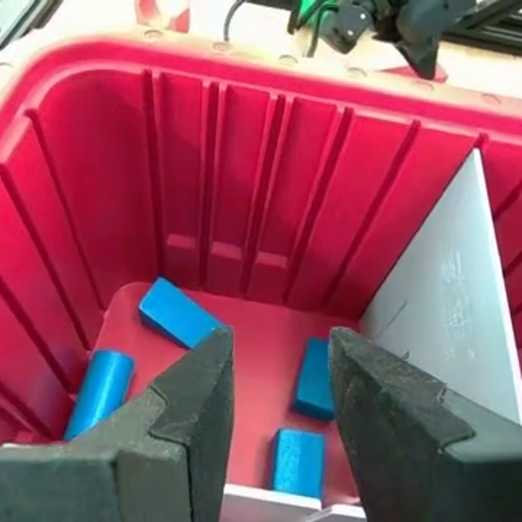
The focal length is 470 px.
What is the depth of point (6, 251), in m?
0.200
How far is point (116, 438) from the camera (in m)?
0.059
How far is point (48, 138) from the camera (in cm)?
21.6
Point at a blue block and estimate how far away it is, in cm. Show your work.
Location: (177, 313)
Opposite edges: (164, 333), (191, 299)
Size in the image = √((191 − 164)² + (333 − 299)²) = 43 px
True size ≈ 3.3 cm
Distance from the camera = focal length × true size / size in the image = 470 × 3.3 / 43 = 36.1 cm
